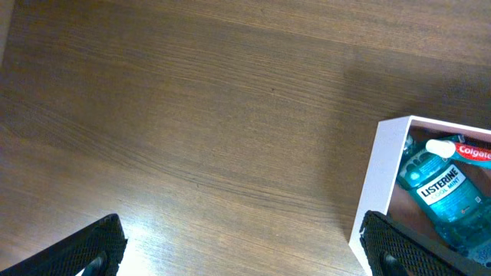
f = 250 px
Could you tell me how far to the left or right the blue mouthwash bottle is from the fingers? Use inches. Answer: right by 10.6 in
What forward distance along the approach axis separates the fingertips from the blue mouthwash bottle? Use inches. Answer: about 6.9 in
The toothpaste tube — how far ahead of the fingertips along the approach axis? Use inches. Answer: about 7.5 in
